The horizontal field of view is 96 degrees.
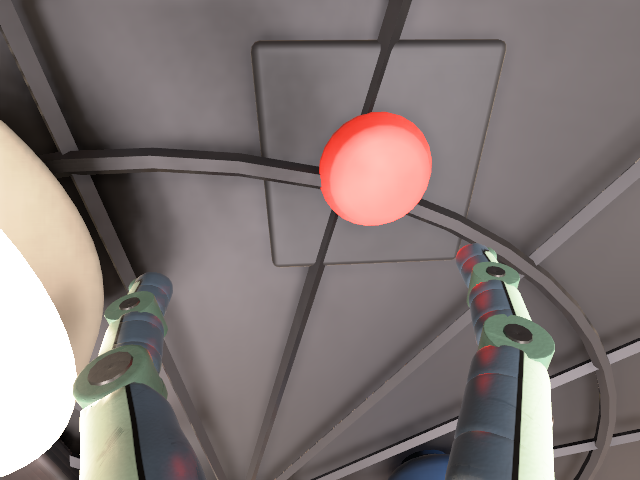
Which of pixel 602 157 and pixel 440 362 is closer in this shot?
pixel 602 157

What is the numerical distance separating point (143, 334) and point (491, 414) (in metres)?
0.069

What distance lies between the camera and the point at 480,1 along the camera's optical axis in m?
0.115

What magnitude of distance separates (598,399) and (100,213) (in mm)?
383

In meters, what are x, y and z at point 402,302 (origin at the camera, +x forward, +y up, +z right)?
(0.183, -0.040, 0.052)

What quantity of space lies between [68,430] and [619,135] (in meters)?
0.401

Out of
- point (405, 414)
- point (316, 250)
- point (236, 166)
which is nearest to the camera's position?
point (236, 166)

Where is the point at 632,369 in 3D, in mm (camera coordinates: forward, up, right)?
(229, -102, 247)

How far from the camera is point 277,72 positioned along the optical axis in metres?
0.110

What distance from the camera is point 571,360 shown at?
0.219m

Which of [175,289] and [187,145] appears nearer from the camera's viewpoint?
[187,145]

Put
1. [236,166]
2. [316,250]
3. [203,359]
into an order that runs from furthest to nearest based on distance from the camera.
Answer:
[203,359]
[316,250]
[236,166]

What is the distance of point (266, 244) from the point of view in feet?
0.521

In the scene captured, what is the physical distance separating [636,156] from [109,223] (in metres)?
0.264

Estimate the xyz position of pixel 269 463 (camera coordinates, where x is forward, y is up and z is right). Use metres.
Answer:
(0.259, -0.200, -0.045)

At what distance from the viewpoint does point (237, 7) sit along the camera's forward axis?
4.39 inches

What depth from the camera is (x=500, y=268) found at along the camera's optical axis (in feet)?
0.245

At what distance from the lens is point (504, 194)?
0.505ft

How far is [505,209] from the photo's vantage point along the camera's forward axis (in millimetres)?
158

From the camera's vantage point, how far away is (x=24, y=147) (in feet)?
0.327

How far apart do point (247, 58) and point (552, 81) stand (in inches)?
5.32

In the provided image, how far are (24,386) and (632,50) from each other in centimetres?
33.0

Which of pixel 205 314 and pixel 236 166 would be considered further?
pixel 205 314
